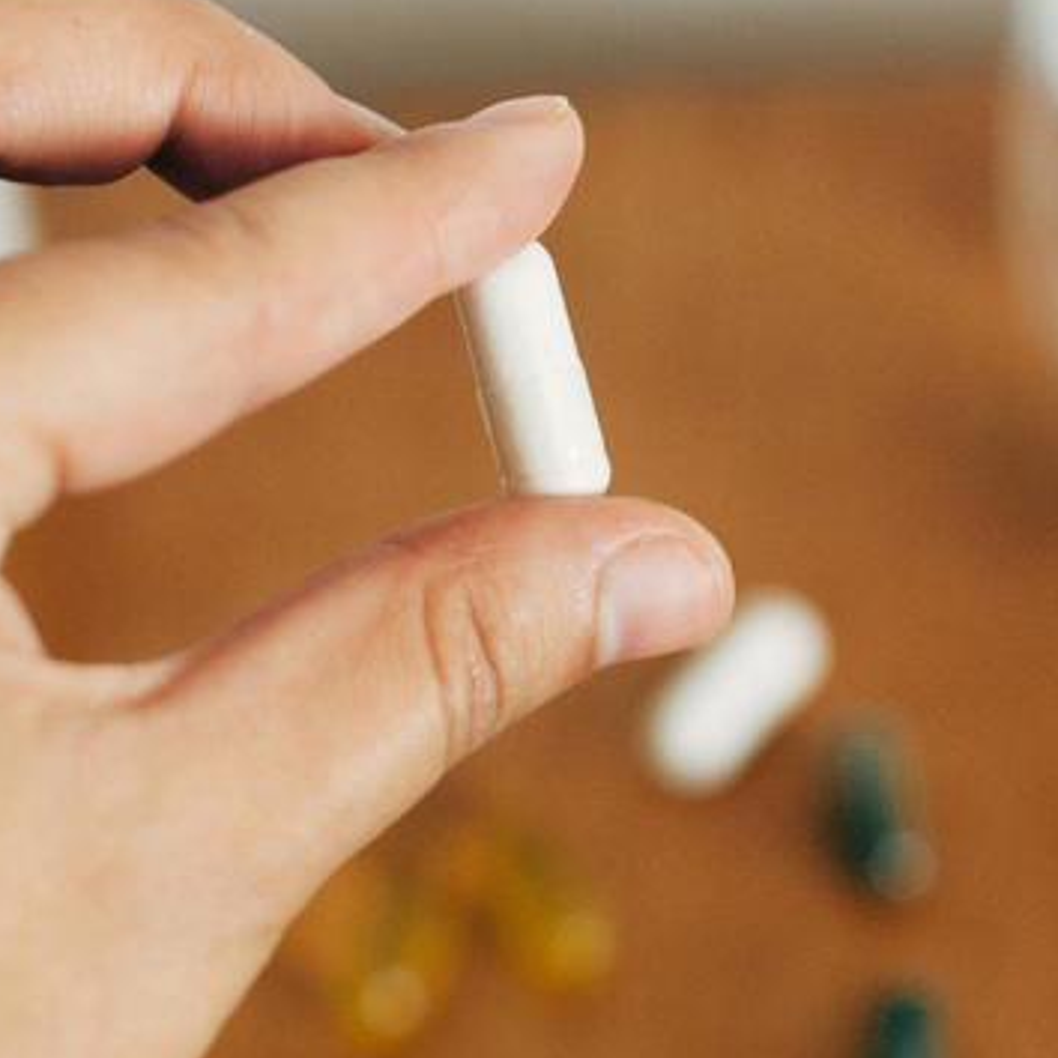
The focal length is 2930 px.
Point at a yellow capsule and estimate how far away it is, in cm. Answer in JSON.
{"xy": [378, 951], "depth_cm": 27.4}
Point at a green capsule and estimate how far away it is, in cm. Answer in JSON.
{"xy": [880, 814], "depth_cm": 28.1}
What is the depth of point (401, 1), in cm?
35.4
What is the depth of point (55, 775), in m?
0.169
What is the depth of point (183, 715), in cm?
17.2
